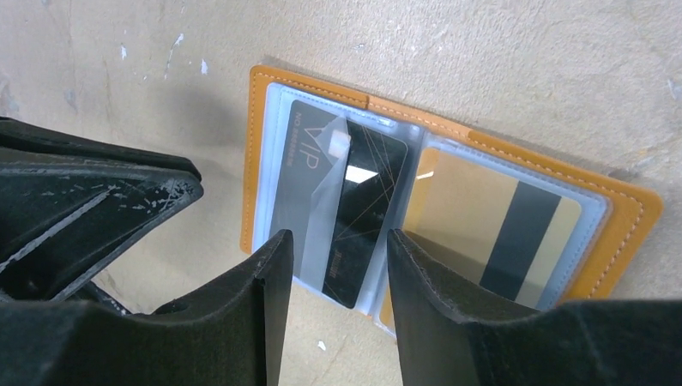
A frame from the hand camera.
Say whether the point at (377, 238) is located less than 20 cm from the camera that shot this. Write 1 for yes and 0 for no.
1
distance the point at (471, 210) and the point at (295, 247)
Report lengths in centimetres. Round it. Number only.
9
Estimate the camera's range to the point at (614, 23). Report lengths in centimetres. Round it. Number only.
11
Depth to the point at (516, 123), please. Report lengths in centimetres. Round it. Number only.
13
